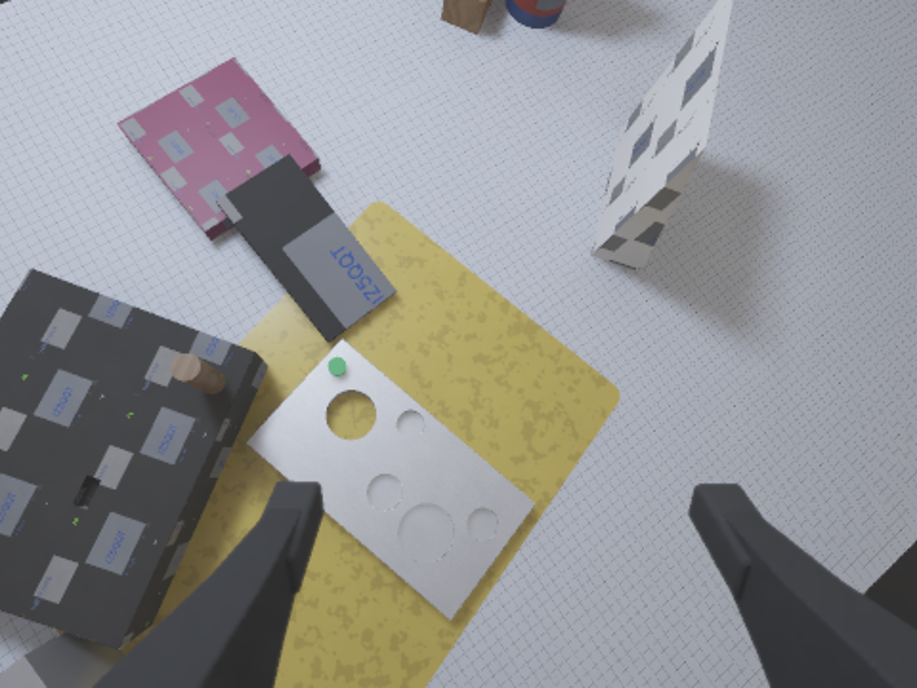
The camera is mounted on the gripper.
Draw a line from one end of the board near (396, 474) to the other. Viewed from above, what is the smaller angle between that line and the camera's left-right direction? 39°.
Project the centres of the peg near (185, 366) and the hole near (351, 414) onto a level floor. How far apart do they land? 0.09 m.
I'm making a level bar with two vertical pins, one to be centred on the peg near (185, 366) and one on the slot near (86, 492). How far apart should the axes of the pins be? 0.09 m.
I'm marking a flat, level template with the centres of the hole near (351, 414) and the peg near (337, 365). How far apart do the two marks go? 0.04 m.
